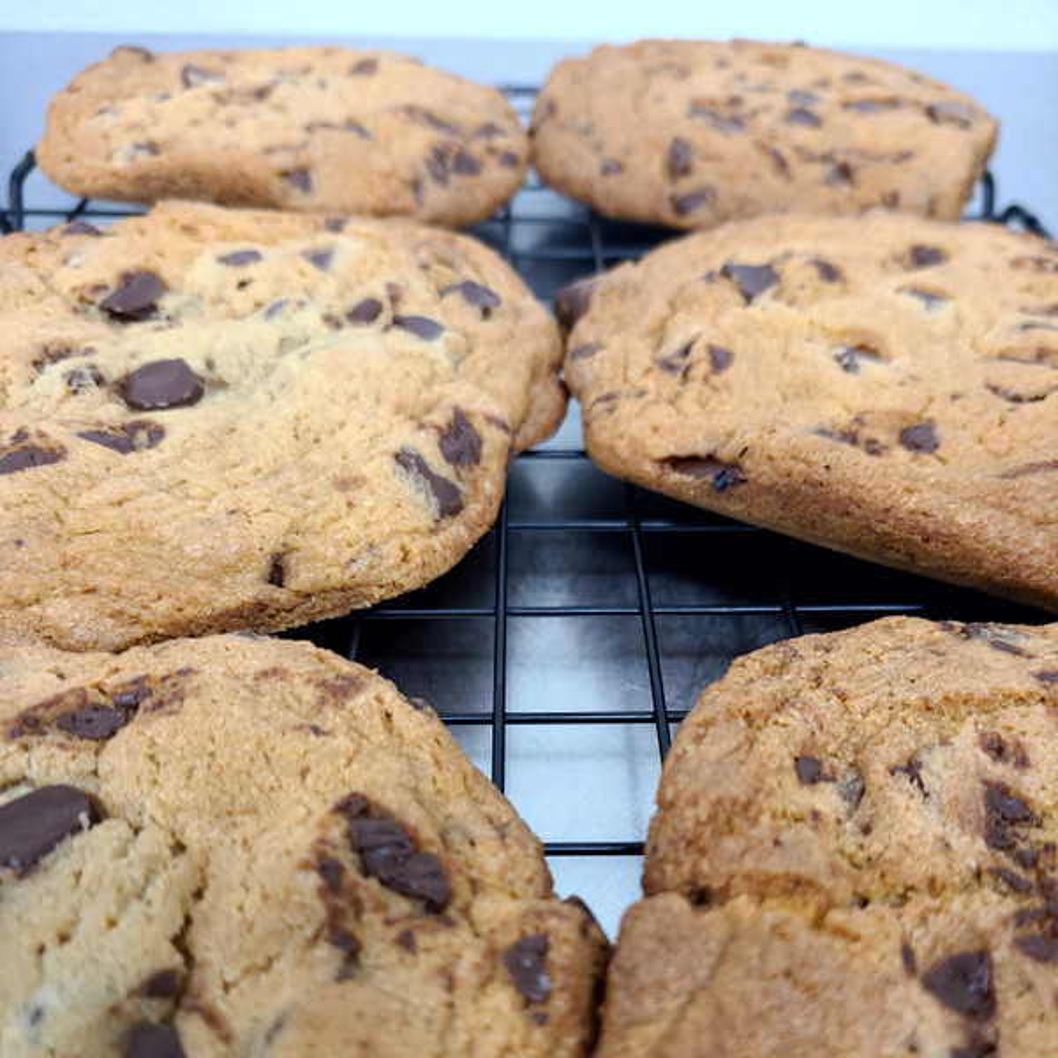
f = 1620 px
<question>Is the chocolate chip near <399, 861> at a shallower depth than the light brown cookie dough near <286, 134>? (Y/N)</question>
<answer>Y</answer>
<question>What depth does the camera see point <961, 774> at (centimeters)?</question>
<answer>18.3 centimeters</answer>
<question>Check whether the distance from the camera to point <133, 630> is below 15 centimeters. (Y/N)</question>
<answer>N</answer>
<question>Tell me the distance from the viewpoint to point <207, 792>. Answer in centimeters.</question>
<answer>18.1 centimeters</answer>
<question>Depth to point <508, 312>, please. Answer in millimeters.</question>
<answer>255 millimeters</answer>
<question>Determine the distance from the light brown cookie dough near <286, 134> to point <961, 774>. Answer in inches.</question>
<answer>6.6 inches</answer>
